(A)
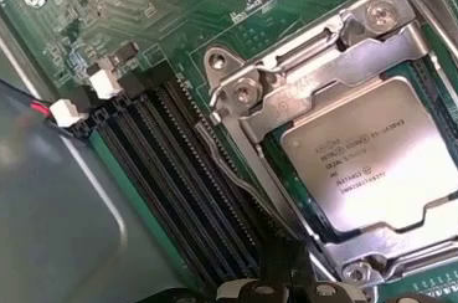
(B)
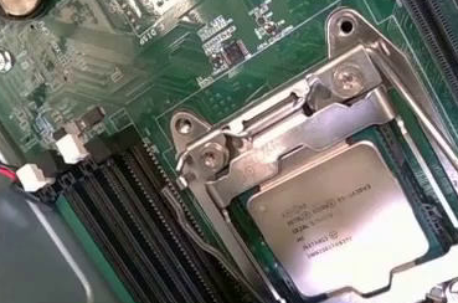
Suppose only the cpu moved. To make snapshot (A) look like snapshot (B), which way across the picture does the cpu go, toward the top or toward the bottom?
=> Toward the bottom.
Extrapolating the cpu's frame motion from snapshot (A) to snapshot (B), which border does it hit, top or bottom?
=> Bottom.
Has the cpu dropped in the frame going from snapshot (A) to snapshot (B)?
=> Yes.
